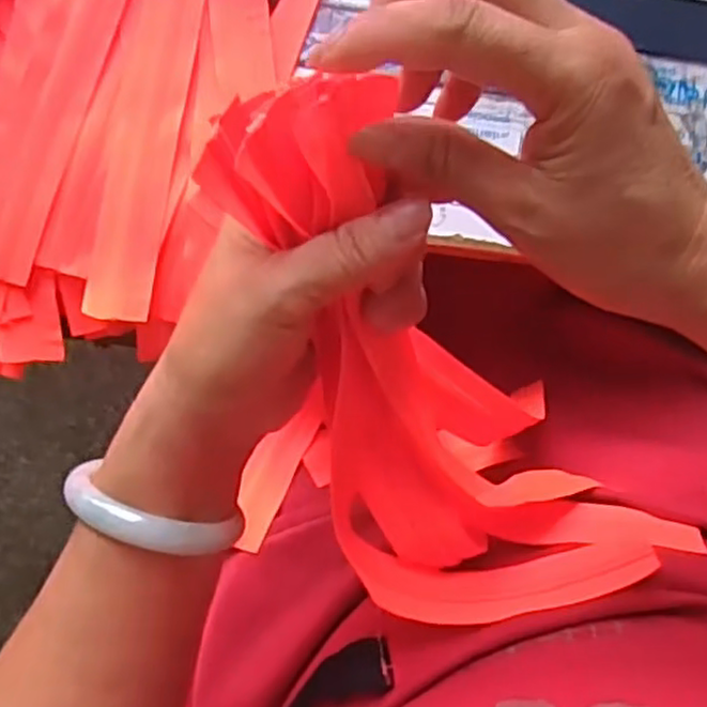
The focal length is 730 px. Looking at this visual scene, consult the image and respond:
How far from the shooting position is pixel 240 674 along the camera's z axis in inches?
15.67

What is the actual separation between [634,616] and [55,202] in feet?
1.164

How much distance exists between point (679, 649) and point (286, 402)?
0.201 meters

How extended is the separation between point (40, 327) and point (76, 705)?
0.211 meters

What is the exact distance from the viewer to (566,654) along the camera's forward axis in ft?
1.019

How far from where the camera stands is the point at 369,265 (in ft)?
0.793

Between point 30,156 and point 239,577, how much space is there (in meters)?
0.251

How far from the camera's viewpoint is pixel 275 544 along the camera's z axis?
418 millimetres

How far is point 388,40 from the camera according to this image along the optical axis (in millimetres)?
205

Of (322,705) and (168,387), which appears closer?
(168,387)

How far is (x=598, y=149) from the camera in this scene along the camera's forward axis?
0.204 m

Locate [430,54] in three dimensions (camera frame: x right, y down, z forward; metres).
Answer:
(0.022, -0.084, 0.204)

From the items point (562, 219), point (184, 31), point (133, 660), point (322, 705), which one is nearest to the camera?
point (562, 219)

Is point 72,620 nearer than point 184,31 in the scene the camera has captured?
Yes

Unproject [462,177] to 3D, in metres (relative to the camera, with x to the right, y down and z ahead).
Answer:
(0.035, -0.055, 0.225)

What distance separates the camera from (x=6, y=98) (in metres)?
0.392

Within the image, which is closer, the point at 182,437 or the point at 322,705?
the point at 182,437

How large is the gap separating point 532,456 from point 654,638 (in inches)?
6.80

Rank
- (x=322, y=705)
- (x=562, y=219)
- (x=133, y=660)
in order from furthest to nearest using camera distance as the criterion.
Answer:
(x=322, y=705)
(x=133, y=660)
(x=562, y=219)

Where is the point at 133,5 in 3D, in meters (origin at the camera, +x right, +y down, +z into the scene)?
(-0.117, -0.187, 0.403)

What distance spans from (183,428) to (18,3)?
0.265 metres

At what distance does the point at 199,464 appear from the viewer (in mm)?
275

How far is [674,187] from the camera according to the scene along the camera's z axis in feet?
0.691
